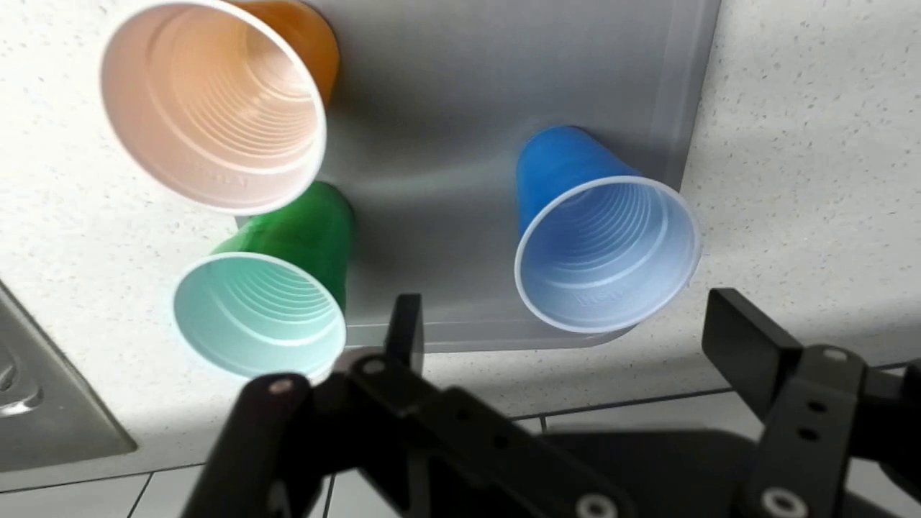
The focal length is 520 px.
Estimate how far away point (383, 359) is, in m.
0.113
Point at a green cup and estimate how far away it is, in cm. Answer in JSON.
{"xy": [260, 293], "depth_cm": 34.1}
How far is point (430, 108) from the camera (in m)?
0.338
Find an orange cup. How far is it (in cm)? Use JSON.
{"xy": [221, 67], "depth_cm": 29.3}
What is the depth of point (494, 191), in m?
0.371
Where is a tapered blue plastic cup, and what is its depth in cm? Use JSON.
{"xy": [609, 231], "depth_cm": 33.3}
